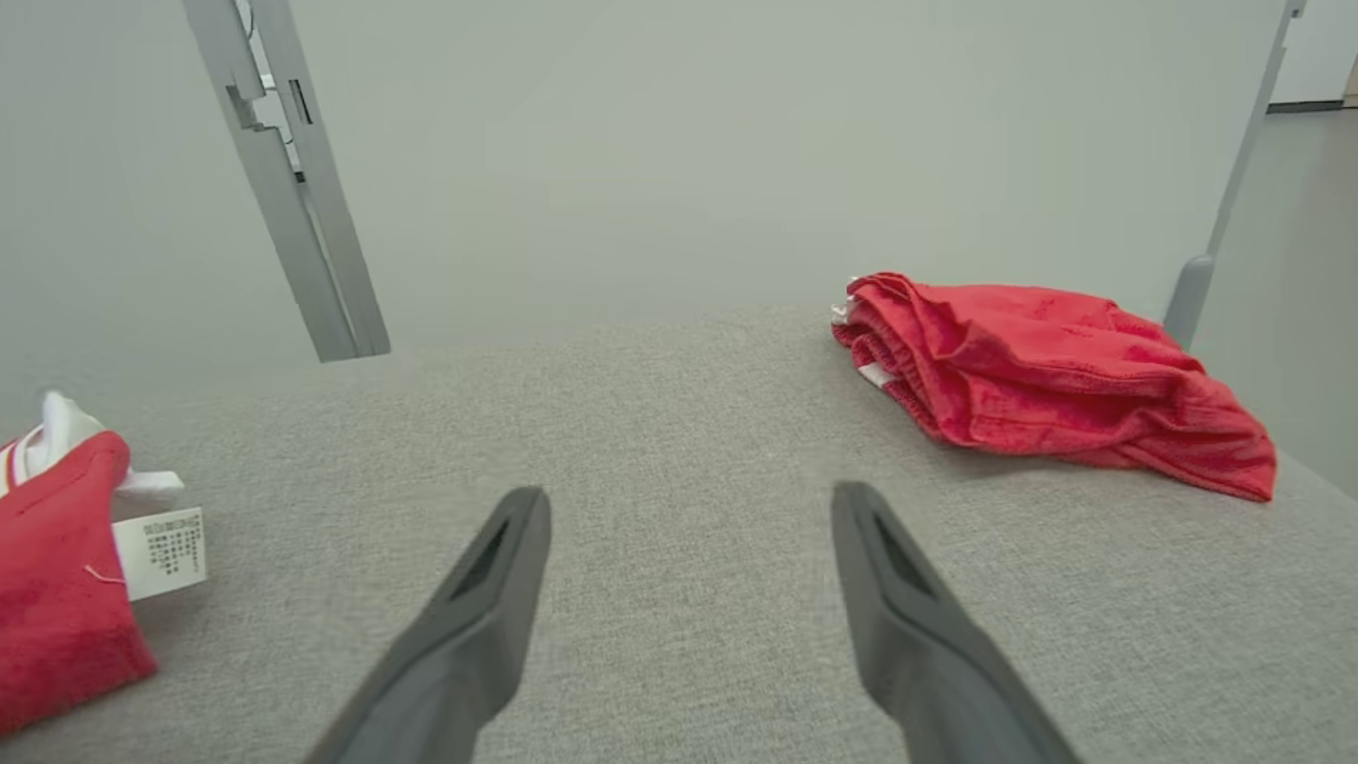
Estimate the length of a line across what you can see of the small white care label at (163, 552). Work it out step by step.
Actual size ≈ 2.8 cm
Edge pixels: (156, 514), (171, 591)
Apparent size = √((171 − 156)² + (591 − 514)²) = 78 px
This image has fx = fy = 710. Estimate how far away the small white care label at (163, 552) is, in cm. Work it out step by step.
Depth = focal length × actual size ÷ apparent size = 710 × 2.8 ÷ 78 = 25.5 cm
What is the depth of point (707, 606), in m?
0.242
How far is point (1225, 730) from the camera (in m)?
0.199
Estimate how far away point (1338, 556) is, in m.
0.250
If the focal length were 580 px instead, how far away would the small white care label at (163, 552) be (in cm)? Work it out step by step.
Depth = focal length × actual size ÷ apparent size = 580 × 2.8 ÷ 78 = 20.8 cm
